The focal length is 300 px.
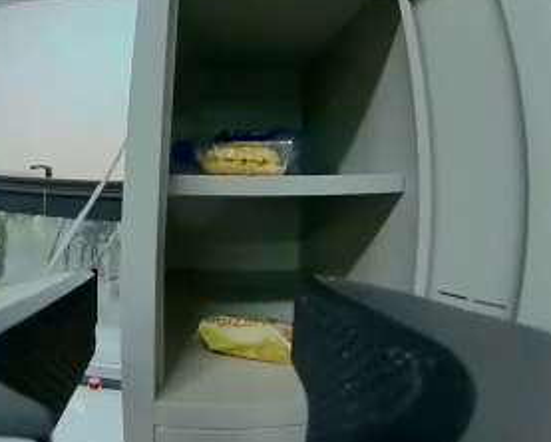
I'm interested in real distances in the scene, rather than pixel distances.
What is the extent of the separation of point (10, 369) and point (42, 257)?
42.91 inches

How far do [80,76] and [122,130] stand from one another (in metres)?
0.257

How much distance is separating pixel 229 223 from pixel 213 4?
453 mm

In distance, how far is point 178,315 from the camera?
441 millimetres

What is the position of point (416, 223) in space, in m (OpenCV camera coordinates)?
(0.145, 0.008, 0.318)

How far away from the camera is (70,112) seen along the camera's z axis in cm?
80.8

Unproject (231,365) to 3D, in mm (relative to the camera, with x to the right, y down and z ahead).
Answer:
(-42, 161, 337)

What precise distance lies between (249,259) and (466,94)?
0.534 m

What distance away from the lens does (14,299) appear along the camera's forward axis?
5.7cm

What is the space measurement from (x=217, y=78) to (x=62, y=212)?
0.660m

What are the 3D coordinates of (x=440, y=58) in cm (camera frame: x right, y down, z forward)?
(16.8, -14.3, 25.8)

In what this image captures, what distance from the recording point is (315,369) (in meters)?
0.096

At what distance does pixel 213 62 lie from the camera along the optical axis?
1.823 feet

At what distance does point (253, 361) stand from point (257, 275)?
0.315 meters

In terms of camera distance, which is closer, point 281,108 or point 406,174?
point 406,174

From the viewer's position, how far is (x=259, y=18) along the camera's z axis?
1.203 ft

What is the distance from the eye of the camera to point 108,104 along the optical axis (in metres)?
0.837

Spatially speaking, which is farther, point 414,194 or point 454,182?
point 414,194

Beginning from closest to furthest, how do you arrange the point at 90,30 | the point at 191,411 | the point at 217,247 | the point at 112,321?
1. the point at 191,411
2. the point at 217,247
3. the point at 90,30
4. the point at 112,321

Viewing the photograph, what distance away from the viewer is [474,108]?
0.801 ft

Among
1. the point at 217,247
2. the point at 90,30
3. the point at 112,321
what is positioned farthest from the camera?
the point at 112,321

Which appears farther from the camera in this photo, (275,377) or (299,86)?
(299,86)

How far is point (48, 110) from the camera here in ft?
2.582
